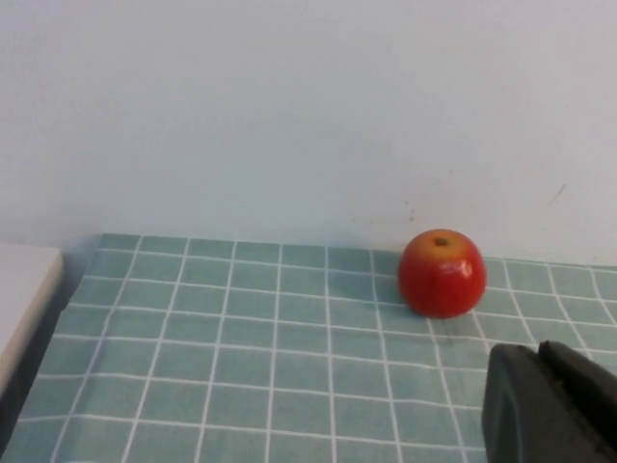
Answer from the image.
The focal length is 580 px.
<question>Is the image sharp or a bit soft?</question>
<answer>The image is a bit soft, with little fine detail.</answer>
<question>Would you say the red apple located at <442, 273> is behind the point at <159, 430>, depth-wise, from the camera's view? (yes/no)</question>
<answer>yes</answer>
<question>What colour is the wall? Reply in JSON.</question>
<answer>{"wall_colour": "white"}</answer>
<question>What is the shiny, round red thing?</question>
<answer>It looks like a red apple.</answer>
